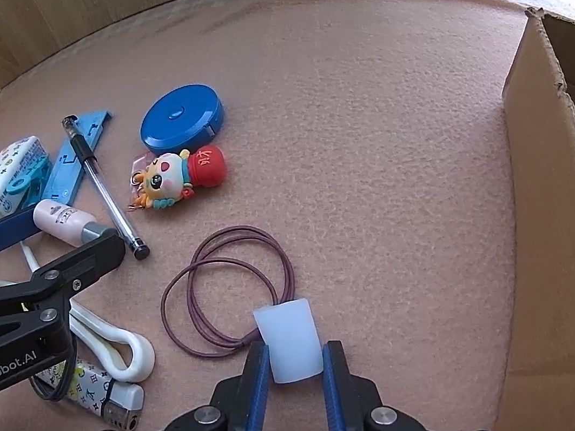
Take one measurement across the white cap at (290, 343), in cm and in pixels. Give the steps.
Physical span ≈ 2.9 cm
Edges: (279, 304), (302, 379)
Span in pixels = √((302 - 279)² + (379 - 304)²) = 78 px
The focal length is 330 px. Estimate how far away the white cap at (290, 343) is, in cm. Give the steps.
Distance from the camera = focal length × physical span / span in pixels = 330 × 2.9 / 78 = 12.3 cm
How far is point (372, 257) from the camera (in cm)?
13.4
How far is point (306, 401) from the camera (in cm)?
12.2
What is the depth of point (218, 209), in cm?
15.5
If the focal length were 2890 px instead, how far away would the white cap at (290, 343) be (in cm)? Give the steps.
Distance from the camera = focal length × physical span / span in pixels = 2890 × 2.9 / 78 = 107.4 cm
